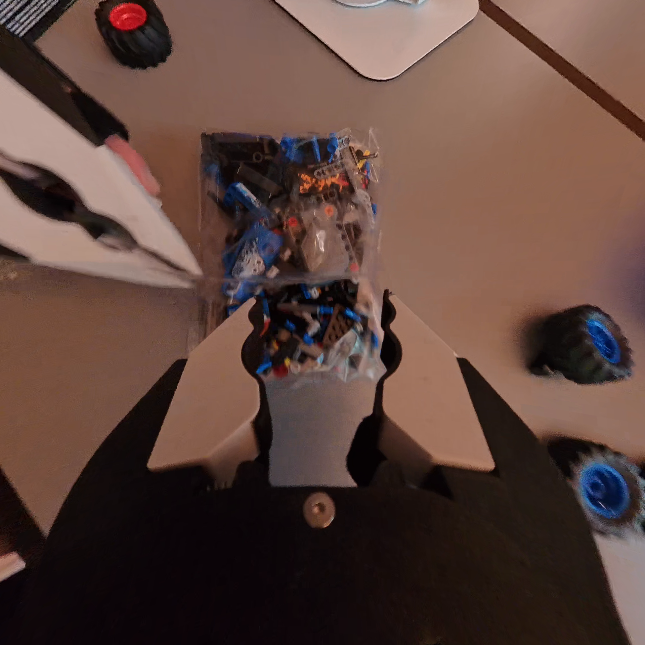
[request] From the camera, how far is pixel <611, 534> in m? Use a full sentence.
[reply] The distance between the camera and pixel <611, 534> comes out to 0.166 m.
[request] Measure the straight-line distance from the brown table @ <471, 209> to pixel <47, 644>. Use m. Use a full sentence.
[reply] The estimated distance from pixel <47, 644> to the brown table @ <471, 209> is 0.300 m.
[request] Say how far pixel <394, 100> is from pixel <566, 400>. Use m. Use a full sentence.
[reply] The real-world distance between pixel <394, 100> and pixel <566, 400> is approximately 0.302 m.
[request] Can you tell how far the brown table @ <471, 209> is from the camera in m? Use a full sentence.
[reply] Along the camera's viewing axis, the brown table @ <471, 209> is 0.239 m out.
[request] Straight-line distance, pixel <611, 534> to pixel <55, 350> in m? Use a full sentence.
[reply] The actual distance between pixel <611, 534> and pixel <55, 350> is close to 0.390 m.
[request] How far apart are pixel <602, 14> and pixel <341, 355> in real space, point to point in m? Use a full sentence.
[reply] Going straight from pixel <602, 14> to pixel <341, 355> covers 0.475 m.
